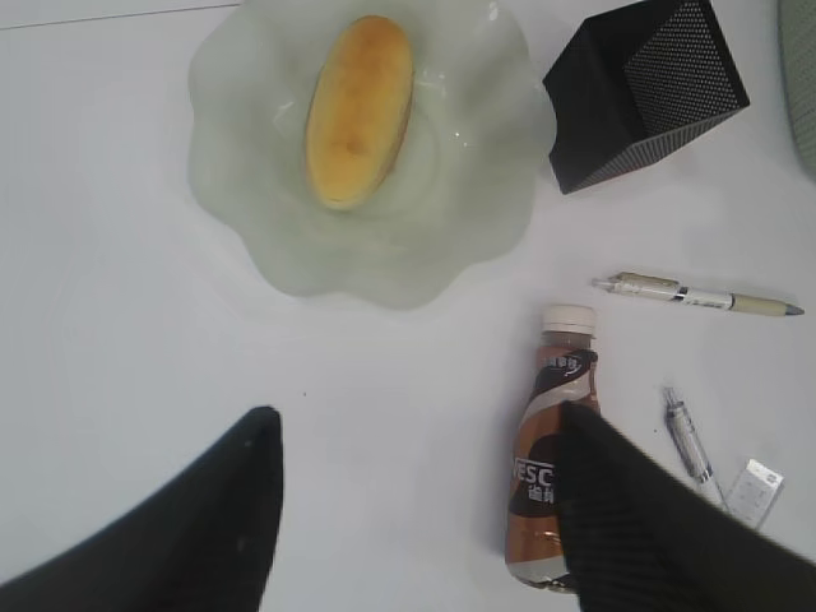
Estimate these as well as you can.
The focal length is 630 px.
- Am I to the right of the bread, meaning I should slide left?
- Yes
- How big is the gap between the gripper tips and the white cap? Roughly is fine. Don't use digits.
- Two hundred seventy-nine millimetres
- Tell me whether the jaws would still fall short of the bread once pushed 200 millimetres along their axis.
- Yes
